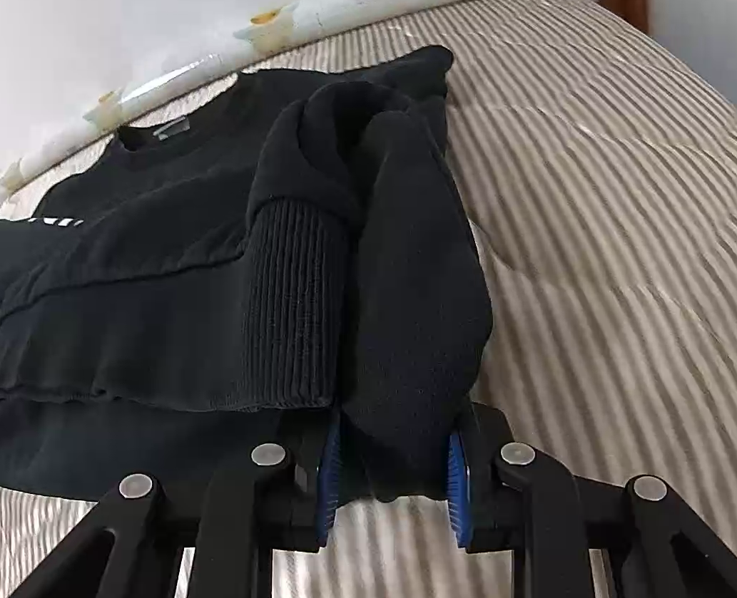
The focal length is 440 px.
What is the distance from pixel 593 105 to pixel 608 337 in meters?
0.171

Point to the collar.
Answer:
(156, 130)

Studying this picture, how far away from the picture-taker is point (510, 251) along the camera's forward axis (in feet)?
0.627

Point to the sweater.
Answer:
(156, 316)

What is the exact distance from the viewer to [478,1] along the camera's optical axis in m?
0.400

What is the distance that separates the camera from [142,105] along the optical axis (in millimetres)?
480

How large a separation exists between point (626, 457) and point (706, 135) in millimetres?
202

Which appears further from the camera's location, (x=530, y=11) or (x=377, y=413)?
(x=530, y=11)

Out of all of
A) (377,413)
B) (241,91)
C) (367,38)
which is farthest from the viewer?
(367,38)

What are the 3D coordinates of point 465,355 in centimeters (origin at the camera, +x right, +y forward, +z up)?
(2.3, 10.4, -1.4)

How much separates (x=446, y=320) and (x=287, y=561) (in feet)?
0.352

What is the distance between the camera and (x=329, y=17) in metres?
0.420

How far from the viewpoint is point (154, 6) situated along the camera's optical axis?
412mm

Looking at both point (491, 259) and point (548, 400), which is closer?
point (548, 400)

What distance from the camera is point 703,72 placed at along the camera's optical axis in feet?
1.085

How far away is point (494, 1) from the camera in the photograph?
15.36 inches

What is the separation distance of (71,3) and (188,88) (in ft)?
0.760

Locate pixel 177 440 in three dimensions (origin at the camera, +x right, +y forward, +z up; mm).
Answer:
(-77, 160, -59)

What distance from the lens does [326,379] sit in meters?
0.100
